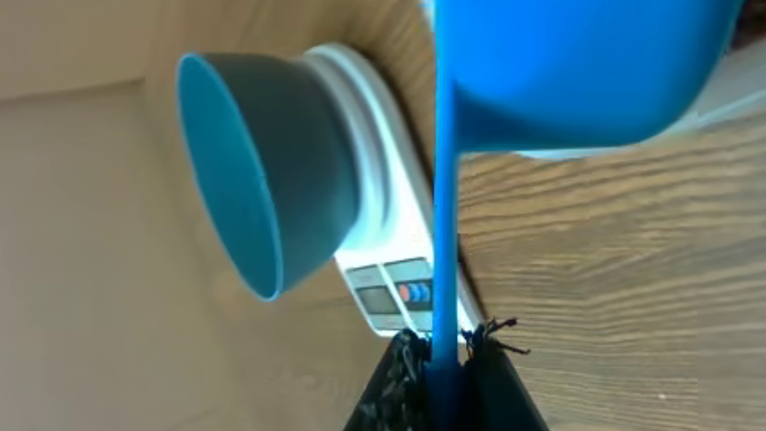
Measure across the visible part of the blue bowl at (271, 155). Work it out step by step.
True size ≈ 13.7 cm
Edges: (233, 55), (311, 271)
Size in the image = √((311 − 233)² + (271 − 55)²) = 230 px
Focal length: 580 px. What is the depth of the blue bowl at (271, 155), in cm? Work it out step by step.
Distance from the camera = focal length × true size / size in the image = 580 × 13.7 / 230 = 34.5 cm
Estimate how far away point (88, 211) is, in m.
1.020
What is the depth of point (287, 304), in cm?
70.9
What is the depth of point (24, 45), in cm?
81.3
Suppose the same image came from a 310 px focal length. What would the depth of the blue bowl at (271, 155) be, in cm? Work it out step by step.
Distance from the camera = focal length × true size / size in the image = 310 × 13.7 / 230 = 18.5 cm
